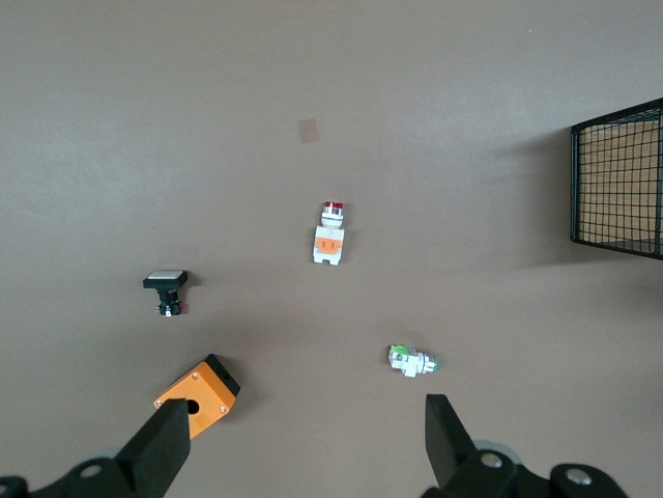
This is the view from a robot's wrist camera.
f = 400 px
Query: I need the actual distance from the spot at (x=584, y=39) to the spot at (x=596, y=317), not the on-screen one. Roughly is fine. Don't use digits.
Result: Three hundred seventy-four millimetres
Query: What's the range from the camera to the spot at (x=584, y=39)? Roughly is fine. Don't use digits.
Result: Five hundred thirteen millimetres
Query: Could you estimate how far the spot at (x=553, y=16) is from the camera? Roughly is fine. Don't use digits.
Result: Five hundred ten millimetres
Query: More than 1300 millimetres between the camera and the spot at (x=396, y=241)?
Result: No
Query: How far back from the lens is the spot at (x=297, y=327)? Roughly is fine. Don't use digits.
Result: Five hundred seventy-eight millimetres
Query: How much is the distance from the spot at (x=548, y=263) to the spot at (x=553, y=16)? Roughly is fine. Don't use digits.
Result: Three hundred twenty-one millimetres
Query: what is distance between the spot at (x=297, y=327) and the spot at (x=457, y=57)
Roughly is fine. Don't use digits.
Result: Four hundred twenty-three millimetres
Query: For this image, is the spot at (x=596, y=317) less than 730 millimetres away from the camera?
Result: Yes
